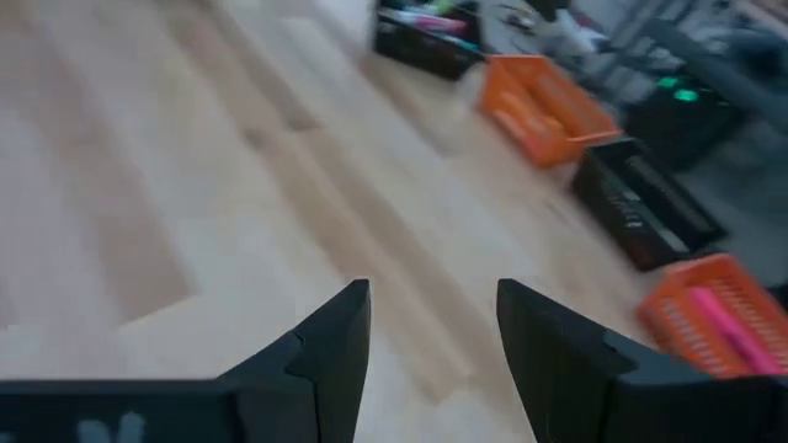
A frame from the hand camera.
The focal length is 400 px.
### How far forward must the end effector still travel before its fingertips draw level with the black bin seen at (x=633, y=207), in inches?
Roughly 11.6in.

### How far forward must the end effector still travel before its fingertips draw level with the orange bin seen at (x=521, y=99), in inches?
Roughly 15.2in.

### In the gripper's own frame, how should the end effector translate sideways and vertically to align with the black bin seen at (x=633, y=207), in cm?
Right by 23.4cm, then down by 7.3cm.

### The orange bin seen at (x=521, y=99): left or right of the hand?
Right.

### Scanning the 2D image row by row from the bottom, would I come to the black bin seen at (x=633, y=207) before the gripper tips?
No.

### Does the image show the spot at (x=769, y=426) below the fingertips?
Yes.

